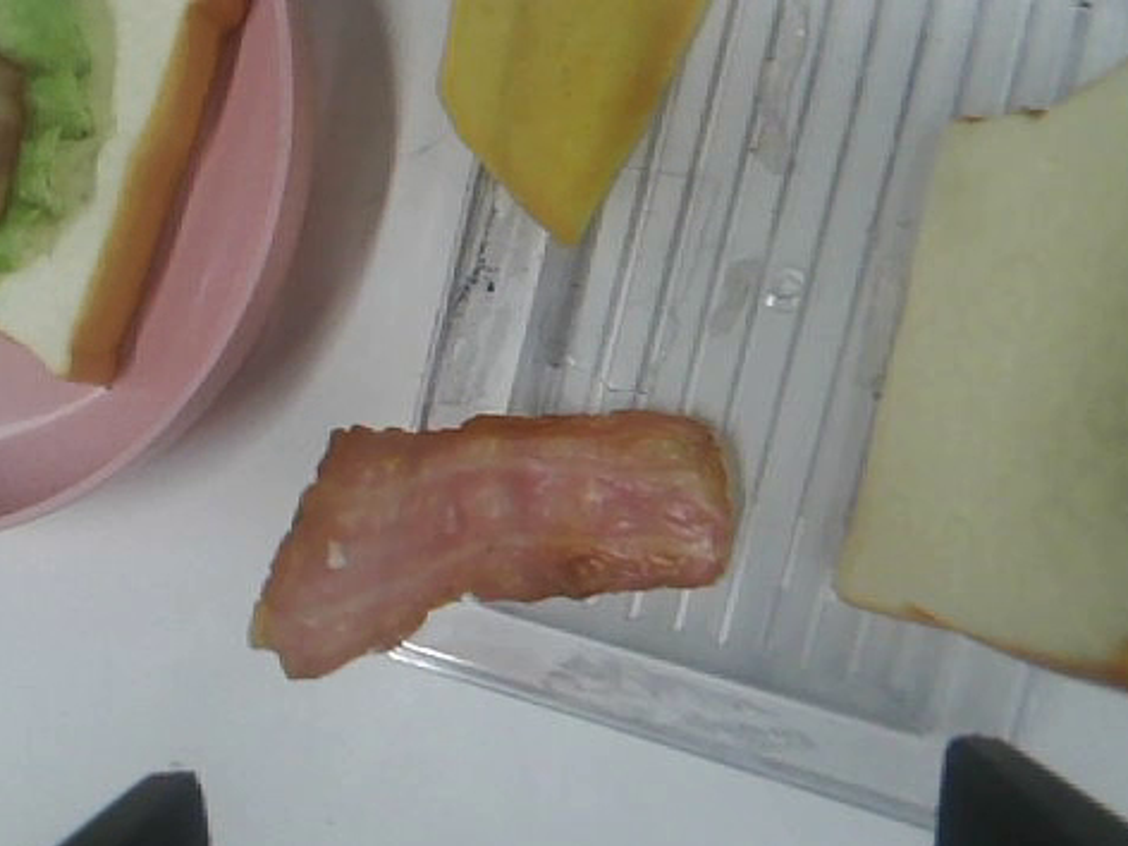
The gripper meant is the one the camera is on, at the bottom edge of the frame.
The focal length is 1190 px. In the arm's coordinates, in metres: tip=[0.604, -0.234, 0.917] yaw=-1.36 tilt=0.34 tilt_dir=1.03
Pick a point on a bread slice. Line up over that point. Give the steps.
Bread slice: pixel (1090, 483)
Where the gripper would land: (715, 575)
Gap right in the image ≈ 0.065 m
Gap up in the image ≈ 0.030 m
Image right, in the arm's axes = (cos(yaw), sin(yaw)) = (cos(-1.36), sin(-1.36)) = (0.209, -0.978)
Image up, in the arm's axes = (-sin(yaw), cos(yaw)) = (0.978, 0.209)
Move = gap right × image right + gap up × image up = 0.065 × (0.209, -0.978) + 0.030 × (0.978, 0.209) = (0.043, -0.057) m
New position = tip + move = (0.604, -0.234) + (0.043, -0.057) = (0.647, -0.291) m
Length of the move = √(0.043² + (-0.057)²) = 0.071 m
Lined up before moving (within 0.02 m)? 0.071 ≥ 0.02, so no
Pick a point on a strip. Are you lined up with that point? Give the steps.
Strip: pixel (500, 507)
Where the gripper would land: (715, 575)
Gap right in the image ≈ -0.046 m
Gap up in the image ≈ 0.017 m
Image right, in the arm's axes = (cos(yaw), sin(yaw)) = (cos(-1.36), sin(-1.36)) = (0.209, -0.978)
Image up, in the arm's axes = (-sin(yaw), cos(yaw)) = (0.978, 0.209)
Move = gap right × image right + gap up × image up = -0.046 × (0.209, -0.978) + 0.017 × (0.978, 0.209) = (0.007, 0.049) m
New position = tip + move = (0.604, -0.234) + (0.007, 0.049) = (0.611, -0.185) m
Length of the move = √(0.007² + 0.049²) = 0.049 m
Lined up (within 0.02 m)? 0.049 ≥ 0.02, so no
